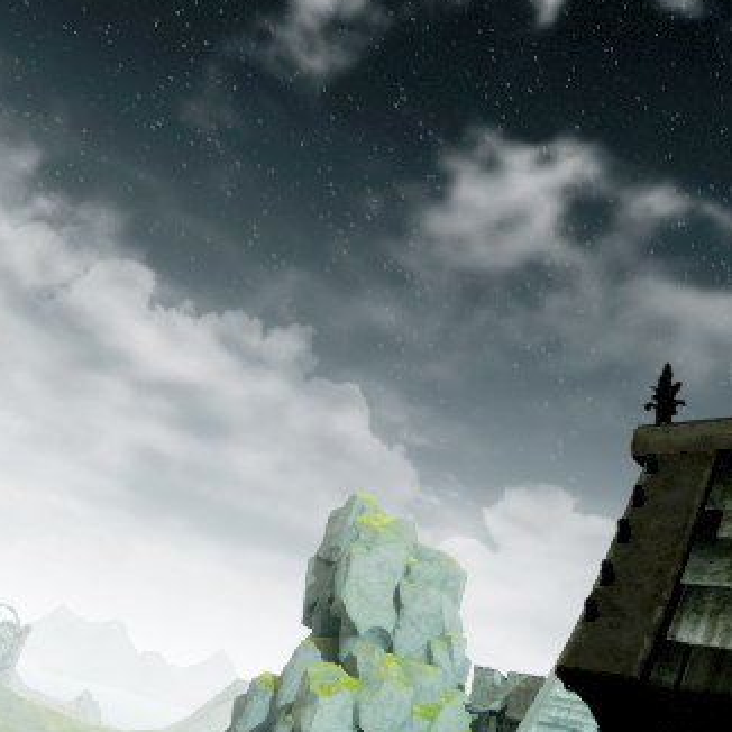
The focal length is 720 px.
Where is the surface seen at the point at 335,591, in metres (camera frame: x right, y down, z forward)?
(-1.79, 13.57, 41.68)

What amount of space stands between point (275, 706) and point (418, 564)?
11633 mm

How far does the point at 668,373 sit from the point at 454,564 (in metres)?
37.6

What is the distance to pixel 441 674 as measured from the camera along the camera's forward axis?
3832 centimetres

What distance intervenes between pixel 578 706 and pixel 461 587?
1274 centimetres

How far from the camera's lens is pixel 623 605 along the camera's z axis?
667 cm

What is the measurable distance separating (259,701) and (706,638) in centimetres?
3988

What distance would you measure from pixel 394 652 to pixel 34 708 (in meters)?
53.9

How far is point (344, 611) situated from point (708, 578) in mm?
36304

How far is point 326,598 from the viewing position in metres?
43.5

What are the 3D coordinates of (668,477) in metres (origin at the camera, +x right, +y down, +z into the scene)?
(3.33, 1.27, 7.94)

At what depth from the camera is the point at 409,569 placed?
42.3m

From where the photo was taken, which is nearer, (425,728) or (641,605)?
(641,605)

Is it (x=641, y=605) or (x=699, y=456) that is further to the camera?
(x=699, y=456)

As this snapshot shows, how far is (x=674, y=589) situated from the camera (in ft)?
21.6

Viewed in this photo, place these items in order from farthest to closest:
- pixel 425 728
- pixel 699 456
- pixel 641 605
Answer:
pixel 425 728
pixel 699 456
pixel 641 605

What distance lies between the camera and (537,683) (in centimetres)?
3626

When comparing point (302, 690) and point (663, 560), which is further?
point (302, 690)

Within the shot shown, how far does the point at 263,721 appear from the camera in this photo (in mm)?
39988

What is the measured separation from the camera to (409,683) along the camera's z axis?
36300 millimetres

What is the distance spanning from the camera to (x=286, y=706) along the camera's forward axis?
129ft

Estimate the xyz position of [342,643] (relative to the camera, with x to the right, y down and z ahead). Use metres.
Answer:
(-1.33, 15.94, 39.75)

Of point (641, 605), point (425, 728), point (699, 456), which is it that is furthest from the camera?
point (425, 728)
